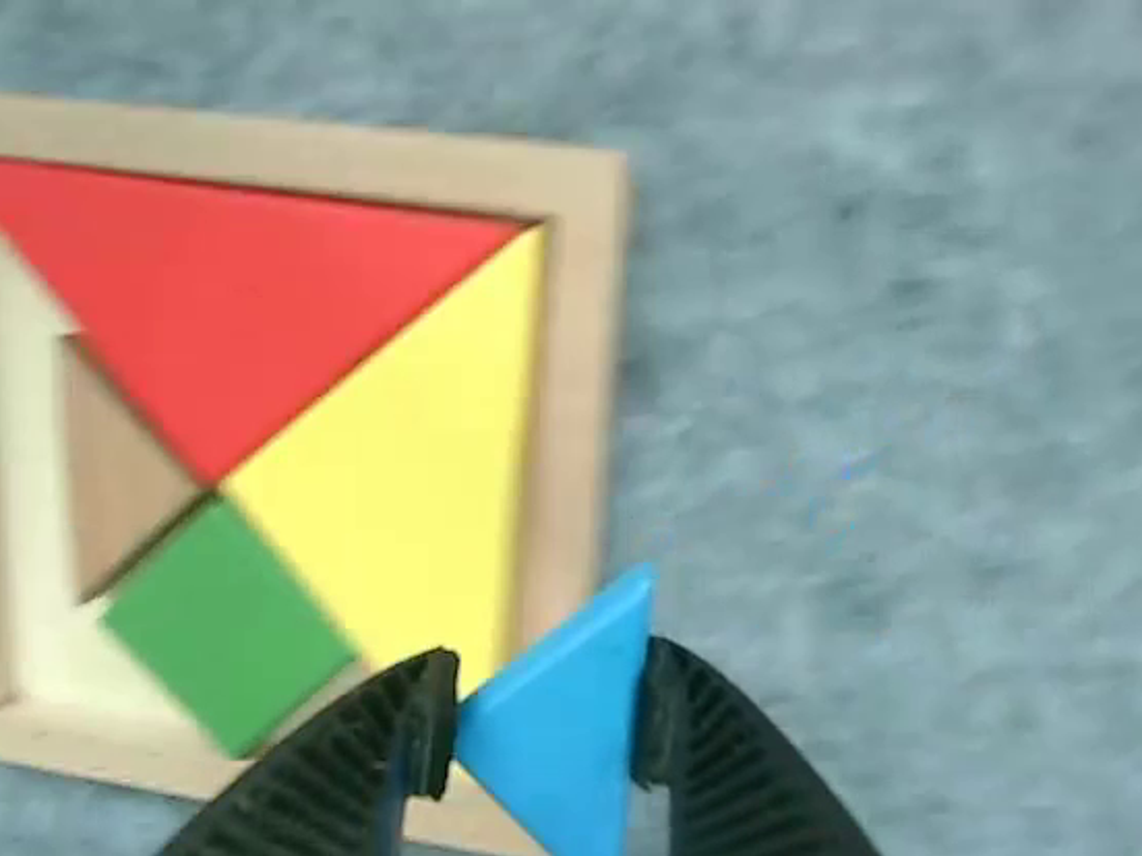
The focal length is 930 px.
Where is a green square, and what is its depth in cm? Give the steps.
Location: (212, 610)
Opposite edges: (156, 550), (296, 706)
Span in pixels = √((296 - 156)² + (706 - 550)²) = 210 px
Actual span ≈ 3.5 cm
Depth = focal length · actual span / span in pixels = 930 · 3.5 / 210 = 15.5 cm
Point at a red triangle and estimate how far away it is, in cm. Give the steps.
Location: (226, 300)
Opposite edges: (196, 477), (232, 187)
Span in pixels = √((232 - 196)² + (477 - 187)²) = 292 px
Actual span ≈ 4.6 cm
Depth = focal length · actual span / span in pixels = 930 · 4.6 / 292 = 14.7 cm
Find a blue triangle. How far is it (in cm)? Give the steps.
Location: (543, 728)
Opposite edges: (461, 719), (631, 738)
Span in pixels = √((631 - 461)² + (738 - 719)²) = 171 px
Actual span ≈ 2.2 cm
Depth = focal length · actual span / span in pixels = 930 · 2.2 / 171 = 12.0 cm
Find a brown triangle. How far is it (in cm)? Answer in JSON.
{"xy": [129, 486], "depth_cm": 15.8}
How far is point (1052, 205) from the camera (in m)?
0.13
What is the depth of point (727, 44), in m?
0.14
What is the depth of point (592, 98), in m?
0.14
